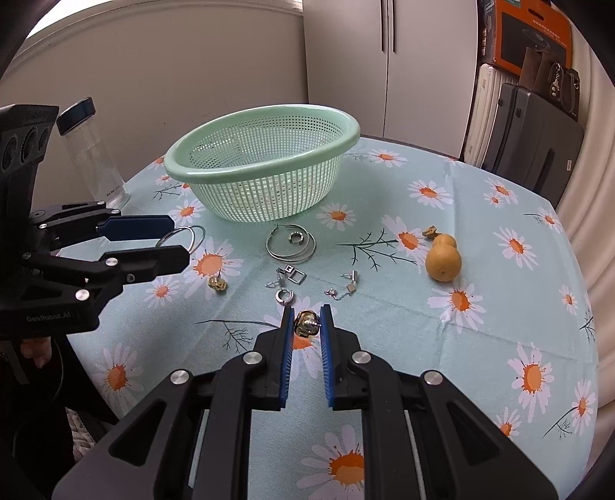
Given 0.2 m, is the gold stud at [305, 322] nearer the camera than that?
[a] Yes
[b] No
[a]
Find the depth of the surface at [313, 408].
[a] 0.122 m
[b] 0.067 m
[a]
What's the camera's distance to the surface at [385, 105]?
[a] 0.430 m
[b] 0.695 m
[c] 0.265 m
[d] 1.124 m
[d]
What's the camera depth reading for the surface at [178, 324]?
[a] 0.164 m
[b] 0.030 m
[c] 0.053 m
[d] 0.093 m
[a]
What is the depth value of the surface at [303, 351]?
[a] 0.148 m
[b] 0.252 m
[a]
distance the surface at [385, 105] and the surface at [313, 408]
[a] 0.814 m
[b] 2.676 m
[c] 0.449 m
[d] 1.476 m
[d]
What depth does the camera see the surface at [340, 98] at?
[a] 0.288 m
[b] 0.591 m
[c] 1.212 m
[c]
